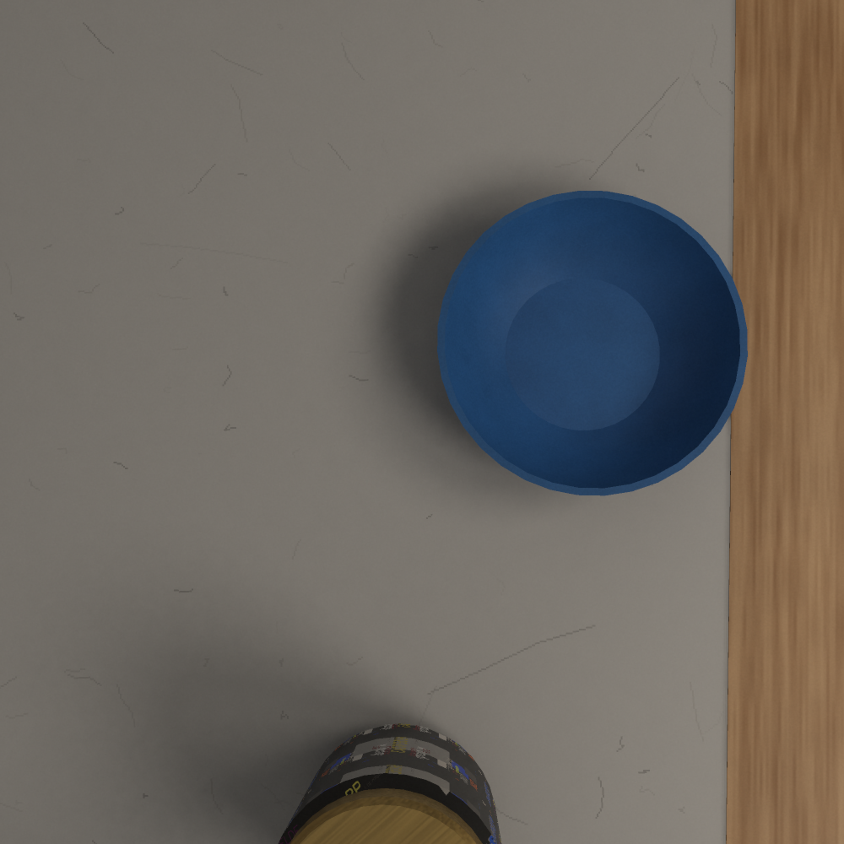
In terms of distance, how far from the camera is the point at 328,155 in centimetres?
47.7

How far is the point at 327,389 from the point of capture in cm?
46.6

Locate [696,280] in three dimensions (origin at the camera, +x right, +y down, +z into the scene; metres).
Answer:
(0.114, -0.059, 0.443)

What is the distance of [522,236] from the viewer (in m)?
0.446

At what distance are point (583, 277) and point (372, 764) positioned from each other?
0.222 m

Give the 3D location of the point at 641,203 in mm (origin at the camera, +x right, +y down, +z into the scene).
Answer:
(89, -89, 435)

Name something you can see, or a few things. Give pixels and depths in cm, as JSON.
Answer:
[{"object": "bowl", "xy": [592, 343], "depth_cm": 46.1}]

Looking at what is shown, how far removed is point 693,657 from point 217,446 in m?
0.222

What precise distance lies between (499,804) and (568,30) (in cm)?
33.8

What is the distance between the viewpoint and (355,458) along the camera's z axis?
0.462 meters

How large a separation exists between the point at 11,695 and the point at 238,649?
99mm

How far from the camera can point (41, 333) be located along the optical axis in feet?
1.546

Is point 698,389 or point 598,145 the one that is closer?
point 698,389

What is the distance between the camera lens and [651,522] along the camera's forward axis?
0.456 meters

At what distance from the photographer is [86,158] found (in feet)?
1.573

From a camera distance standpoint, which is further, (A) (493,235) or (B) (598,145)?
(B) (598,145)

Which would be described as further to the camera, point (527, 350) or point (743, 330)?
point (527, 350)

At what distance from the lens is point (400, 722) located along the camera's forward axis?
0.450 m
